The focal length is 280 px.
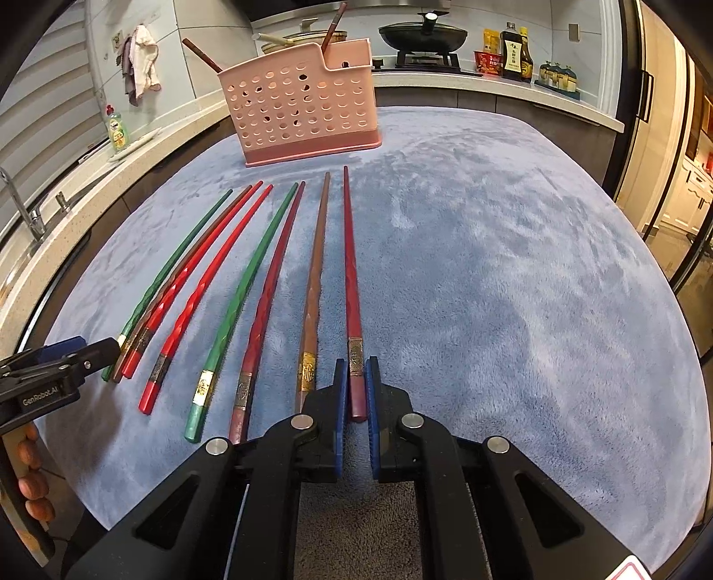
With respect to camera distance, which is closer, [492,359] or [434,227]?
[492,359]

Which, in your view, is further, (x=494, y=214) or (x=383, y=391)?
(x=494, y=214)

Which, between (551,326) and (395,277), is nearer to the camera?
(551,326)

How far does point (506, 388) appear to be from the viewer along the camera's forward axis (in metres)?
0.11

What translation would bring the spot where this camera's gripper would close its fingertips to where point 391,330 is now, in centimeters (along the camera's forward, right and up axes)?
(0.6, 1.5, 2.1)

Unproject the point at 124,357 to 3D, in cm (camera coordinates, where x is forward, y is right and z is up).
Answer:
(14.0, -16.6, -4.1)

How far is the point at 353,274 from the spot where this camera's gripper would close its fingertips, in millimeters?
61

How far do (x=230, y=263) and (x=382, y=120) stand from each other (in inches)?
14.03

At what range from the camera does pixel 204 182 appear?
0.32 m

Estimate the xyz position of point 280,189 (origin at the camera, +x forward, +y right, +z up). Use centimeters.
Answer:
(25.3, -7.7, 11.0)

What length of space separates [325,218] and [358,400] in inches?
5.64

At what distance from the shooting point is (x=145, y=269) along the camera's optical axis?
0.21m

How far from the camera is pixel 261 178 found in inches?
11.12

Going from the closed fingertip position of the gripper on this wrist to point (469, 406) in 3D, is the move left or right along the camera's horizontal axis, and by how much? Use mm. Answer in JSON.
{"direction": "right", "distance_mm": 46}

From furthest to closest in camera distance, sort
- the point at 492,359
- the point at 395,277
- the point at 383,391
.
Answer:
the point at 395,277, the point at 492,359, the point at 383,391

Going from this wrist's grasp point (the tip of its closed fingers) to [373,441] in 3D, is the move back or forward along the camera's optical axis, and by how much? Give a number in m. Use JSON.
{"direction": "back", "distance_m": 0.059}

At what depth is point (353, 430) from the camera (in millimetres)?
107

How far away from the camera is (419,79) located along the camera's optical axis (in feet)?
1.83

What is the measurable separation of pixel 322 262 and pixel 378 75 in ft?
2.32

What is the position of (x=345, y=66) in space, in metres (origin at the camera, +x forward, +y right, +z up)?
(0.256, -0.016, 0.294)

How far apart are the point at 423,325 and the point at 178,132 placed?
68.1 cm

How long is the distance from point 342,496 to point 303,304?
0.10m

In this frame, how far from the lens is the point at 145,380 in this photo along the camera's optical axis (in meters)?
0.13

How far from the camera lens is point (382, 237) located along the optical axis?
182 mm

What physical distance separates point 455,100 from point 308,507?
2.877 ft

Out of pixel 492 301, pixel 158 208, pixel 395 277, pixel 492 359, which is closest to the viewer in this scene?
pixel 492 359

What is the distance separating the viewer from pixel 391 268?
0.16m
